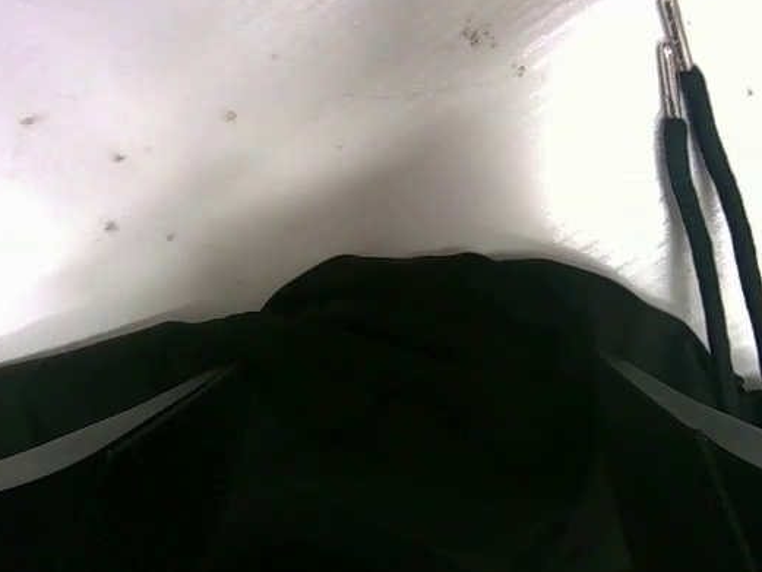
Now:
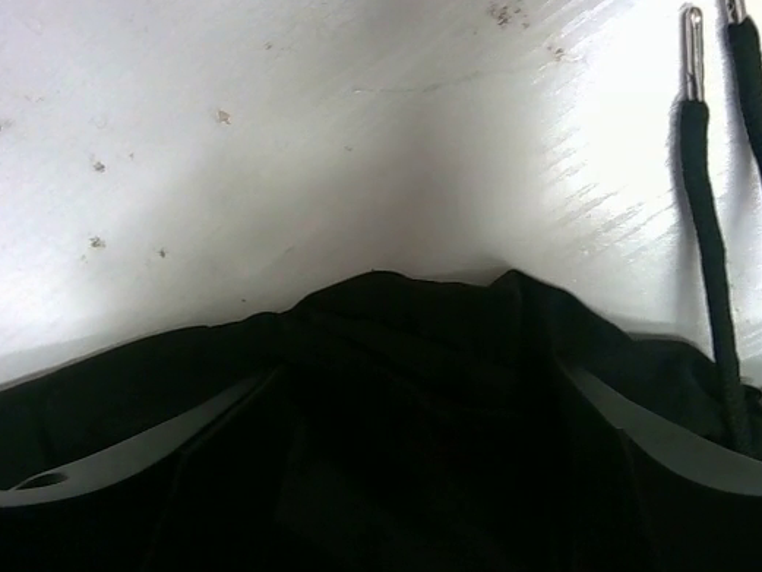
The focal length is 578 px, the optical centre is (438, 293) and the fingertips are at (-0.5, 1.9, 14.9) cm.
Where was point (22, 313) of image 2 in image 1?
[40, 288]
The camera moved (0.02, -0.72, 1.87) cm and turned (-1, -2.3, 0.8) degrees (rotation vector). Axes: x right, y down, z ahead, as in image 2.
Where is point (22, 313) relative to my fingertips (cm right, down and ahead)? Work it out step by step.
Match in image 1: (40, 288)
Lens distortion: small
Corrected for the turn = (40, 288) rotated by (1, 2.3, -0.8) degrees = (73, 283)
Disparity in x = 73 - 22 = 51 px
Pixels from centre = 73 - 438 = -365 px
Depth = (focal length * move right - pixels from centre * move ahead) / disparity = (578 * 0.02 - (-365) * 1.87) / 51 = (11.56 - (-682.55)) / 51 = 694.11 / 51 = 13.6 cm
Right of the camera = (x - centre x) * depth / focal length = (22 - 438) * 13.6 / 578 = -9.8 cm
Down from the camera = (y - centre y) * depth / focal length = (313 - 293) * 13.6 / 578 = 0.5 cm
Offset = (right, down, depth) - fingertips = (-9.8, 0.5, 13.6) - (-0.5, 1.9, 14.9) = (-9.3, -1.4, -1.3) cm
Is that point where the fingertips would close? no
